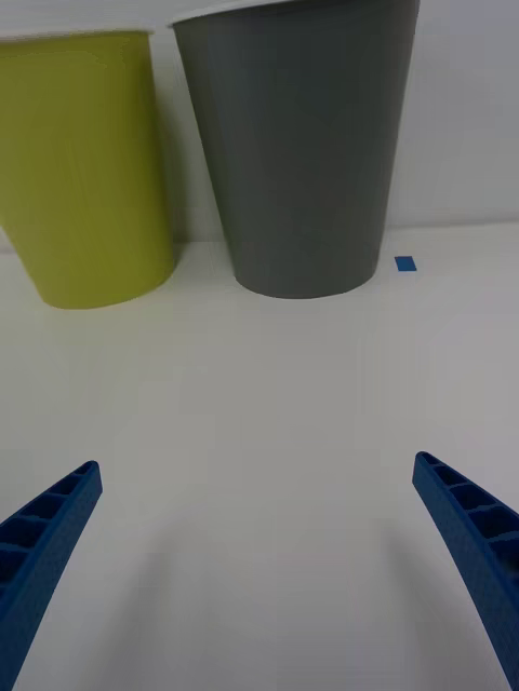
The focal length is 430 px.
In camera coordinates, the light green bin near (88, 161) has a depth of 35.7 centimetres.
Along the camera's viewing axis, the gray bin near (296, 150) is 32.4 centimetres out.
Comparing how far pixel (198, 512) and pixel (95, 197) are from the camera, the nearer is pixel (198, 512).
